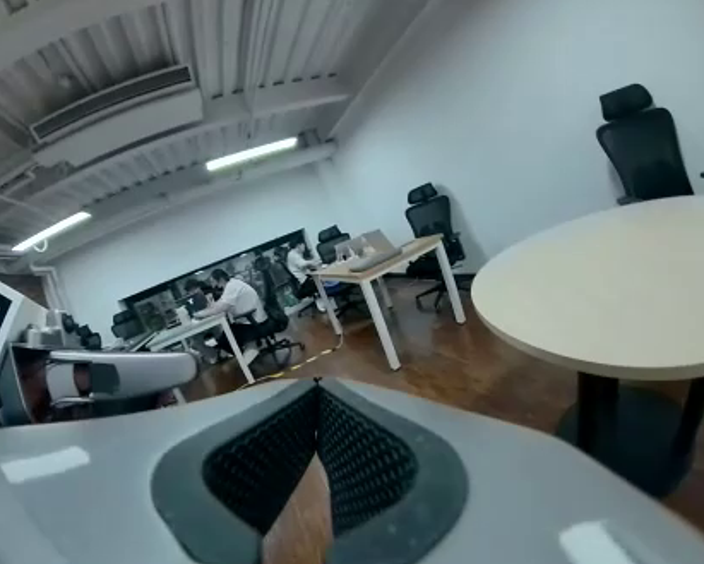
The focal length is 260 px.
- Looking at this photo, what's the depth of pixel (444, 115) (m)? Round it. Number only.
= 2.0
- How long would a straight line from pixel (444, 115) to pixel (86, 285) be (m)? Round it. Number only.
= 5.2
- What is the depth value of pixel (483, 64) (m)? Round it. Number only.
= 1.4
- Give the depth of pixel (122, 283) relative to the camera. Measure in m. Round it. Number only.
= 3.1
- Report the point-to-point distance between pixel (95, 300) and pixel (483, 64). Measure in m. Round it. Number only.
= 5.5
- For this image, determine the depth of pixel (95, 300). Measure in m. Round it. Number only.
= 2.9
